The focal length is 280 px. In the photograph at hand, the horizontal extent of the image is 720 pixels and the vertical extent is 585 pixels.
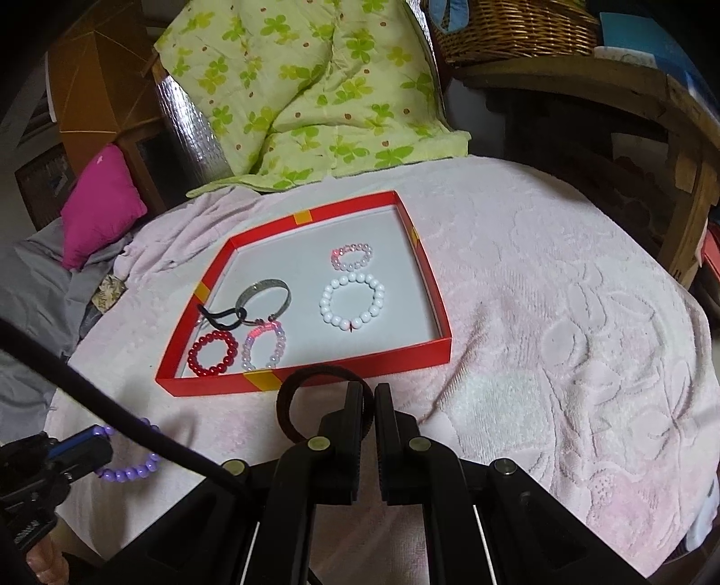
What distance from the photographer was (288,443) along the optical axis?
175mm

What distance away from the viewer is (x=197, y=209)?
51.8 centimetres

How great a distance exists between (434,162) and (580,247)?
394 millimetres

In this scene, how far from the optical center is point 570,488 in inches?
4.31

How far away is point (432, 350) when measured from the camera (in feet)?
0.595

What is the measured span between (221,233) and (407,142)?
0.518 meters

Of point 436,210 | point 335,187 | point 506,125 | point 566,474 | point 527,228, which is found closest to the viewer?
point 566,474

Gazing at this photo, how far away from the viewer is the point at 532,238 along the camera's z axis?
0.275m

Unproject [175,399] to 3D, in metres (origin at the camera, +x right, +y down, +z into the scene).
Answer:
(-0.195, 0.085, 0.227)

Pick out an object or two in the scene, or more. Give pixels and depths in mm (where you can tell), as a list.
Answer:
- pink cover [563,315]: 197 mm
- dark ring [285,403]

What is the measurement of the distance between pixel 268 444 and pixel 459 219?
0.330 metres

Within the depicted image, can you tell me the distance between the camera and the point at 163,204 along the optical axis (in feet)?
2.521

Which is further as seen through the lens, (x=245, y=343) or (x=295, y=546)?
(x=245, y=343)

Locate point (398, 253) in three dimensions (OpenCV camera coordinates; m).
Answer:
(0.036, -0.070, 0.293)

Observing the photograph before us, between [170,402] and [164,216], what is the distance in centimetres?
63.8

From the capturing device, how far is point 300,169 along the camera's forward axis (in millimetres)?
645

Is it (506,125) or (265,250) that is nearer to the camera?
(265,250)

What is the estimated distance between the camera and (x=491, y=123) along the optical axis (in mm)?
743
